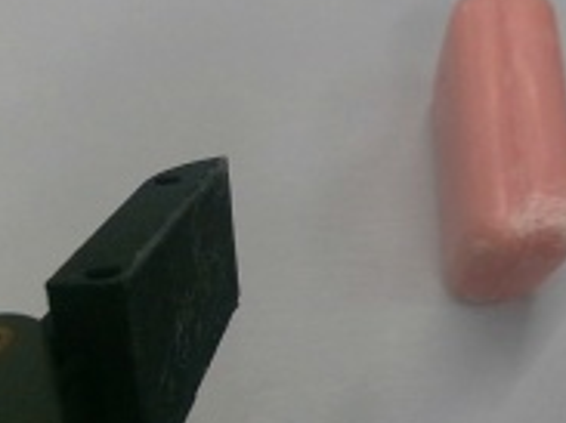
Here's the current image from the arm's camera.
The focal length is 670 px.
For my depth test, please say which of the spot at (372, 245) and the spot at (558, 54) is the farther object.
the spot at (372, 245)
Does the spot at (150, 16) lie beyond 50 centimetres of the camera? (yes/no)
no
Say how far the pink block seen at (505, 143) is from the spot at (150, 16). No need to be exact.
roughly 14 centimetres
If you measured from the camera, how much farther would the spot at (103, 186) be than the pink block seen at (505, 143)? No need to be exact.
roughly 7 centimetres
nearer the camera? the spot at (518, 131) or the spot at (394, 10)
the spot at (518, 131)
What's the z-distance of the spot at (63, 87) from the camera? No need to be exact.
roughly 24 centimetres
